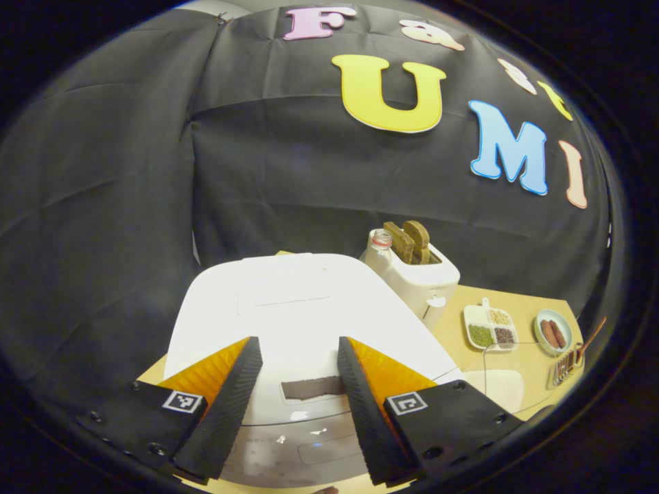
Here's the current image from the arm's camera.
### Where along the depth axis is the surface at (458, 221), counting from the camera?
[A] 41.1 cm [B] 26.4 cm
[A] 41.1 cm

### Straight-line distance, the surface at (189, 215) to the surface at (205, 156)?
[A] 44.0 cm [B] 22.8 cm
[B] 22.8 cm

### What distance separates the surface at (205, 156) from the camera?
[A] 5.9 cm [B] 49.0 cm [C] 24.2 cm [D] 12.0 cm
[B] 49.0 cm

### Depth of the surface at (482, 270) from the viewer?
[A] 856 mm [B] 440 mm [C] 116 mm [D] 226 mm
[B] 440 mm

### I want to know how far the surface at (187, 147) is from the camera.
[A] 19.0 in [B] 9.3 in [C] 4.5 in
[A] 19.0 in

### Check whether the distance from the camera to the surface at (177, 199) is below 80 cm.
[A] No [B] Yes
[B] Yes

